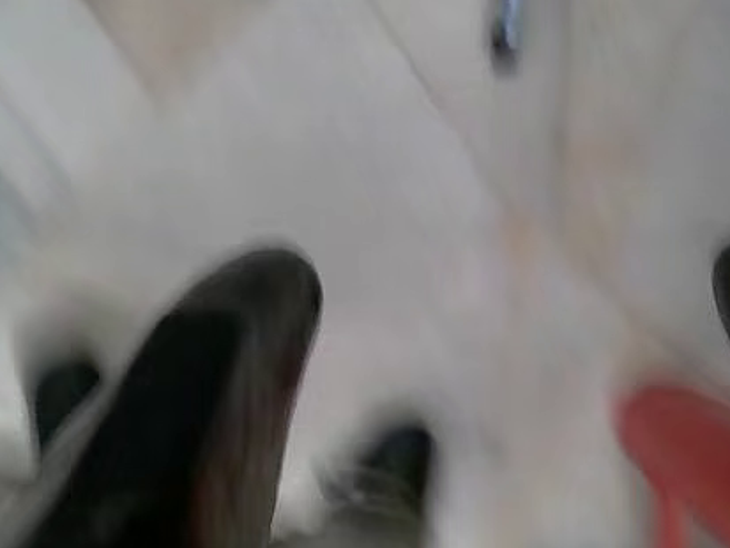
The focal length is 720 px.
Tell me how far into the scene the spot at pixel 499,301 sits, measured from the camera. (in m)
I'd say 0.643 m.
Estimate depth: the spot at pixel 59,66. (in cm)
70.0 cm, roughly.
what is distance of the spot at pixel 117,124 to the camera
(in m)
I'd estimate 0.689 m.
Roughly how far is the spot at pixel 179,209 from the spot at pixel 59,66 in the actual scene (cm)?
About 18.8 cm, straight-line.
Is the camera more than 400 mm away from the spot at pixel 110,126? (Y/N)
Y
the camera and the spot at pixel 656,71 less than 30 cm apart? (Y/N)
N
